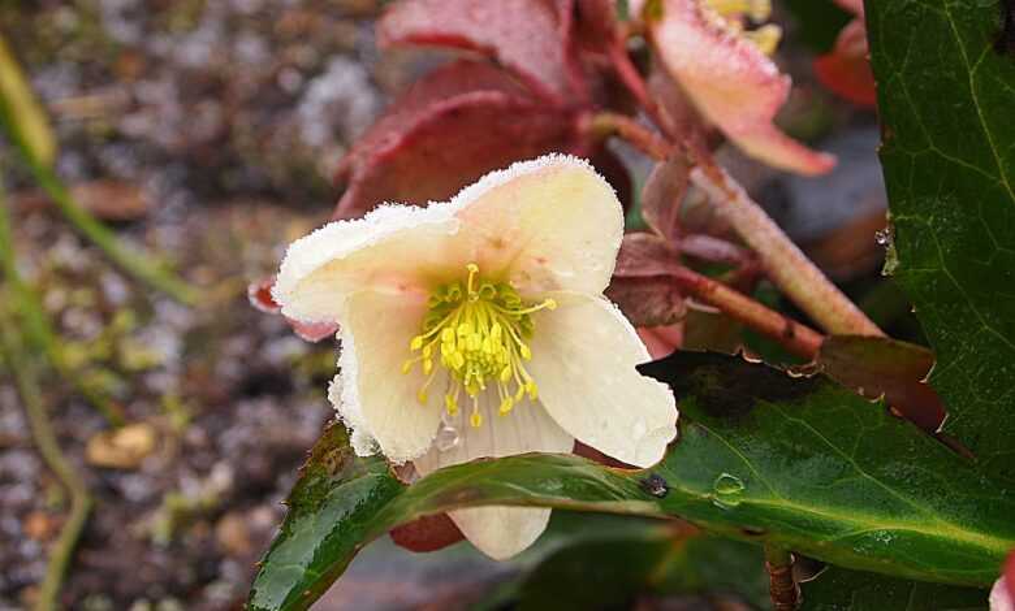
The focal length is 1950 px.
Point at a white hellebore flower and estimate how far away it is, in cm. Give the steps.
Pixel: (484, 330)
Endpoints: (305, 237), (672, 436)
Apparent span = sqrt((672 - 305)^2 + (436 - 237)^2) = 417 px
Actual span: about 5.7 cm
Distance = focal length * actual span / apparent span = 1950 * 5.7 / 417 = 26.7 cm
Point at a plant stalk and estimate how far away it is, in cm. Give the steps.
Pixel: (755, 233)
Endpoints: (599, 113), (882, 334)
Apparent span = sqrt((882 - 599)^2 + (334 - 113)^2) = 359 px
Actual span: about 5.6 cm
Distance = focal length * actual span / apparent span = 1950 * 5.6 / 359 = 30.4 cm
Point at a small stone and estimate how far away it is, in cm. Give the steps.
Pixel: (121, 446)
Endpoints: (85, 456), (155, 437)
Apparent span = sqrt((155 - 85)^2 + (456 - 437)^2) = 73 px
Actual span: about 1.6 cm
Distance = focal length * actual span / apparent span = 1950 * 1.6 / 73 = 42.7 cm
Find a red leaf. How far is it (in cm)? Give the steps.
Pixel: (452, 137)
Endpoints: (340, 176), (566, 111)
Apparent span = sqrt((566 - 340)^2 + (176 - 111)^2) = 235 px
Actual span: about 3.7 cm
Distance = focal length * actual span / apparent span = 1950 * 3.7 / 235 = 30.7 cm
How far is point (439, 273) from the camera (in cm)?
27.1
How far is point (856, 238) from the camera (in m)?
0.418
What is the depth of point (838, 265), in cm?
41.5
